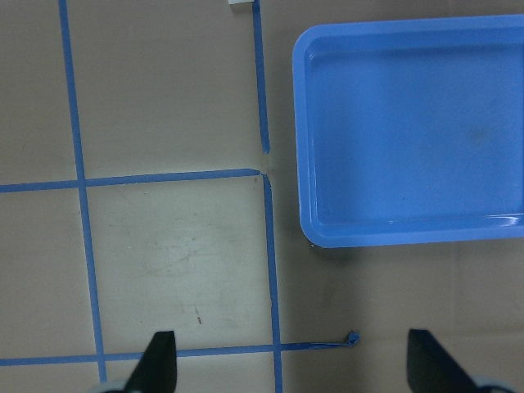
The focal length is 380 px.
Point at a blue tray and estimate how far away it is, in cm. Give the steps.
Pixel: (410, 114)
Endpoints: (407, 21), (417, 242)
Span in the image = √((417 - 407)² + (242 - 21)²) = 221 px
True span ≈ 26.4 cm
Distance = focal length × true span / span in the image = 380 × 26.4 / 221 = 45.4 cm
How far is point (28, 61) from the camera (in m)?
0.481
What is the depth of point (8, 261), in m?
0.506
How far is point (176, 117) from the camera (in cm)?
48.7
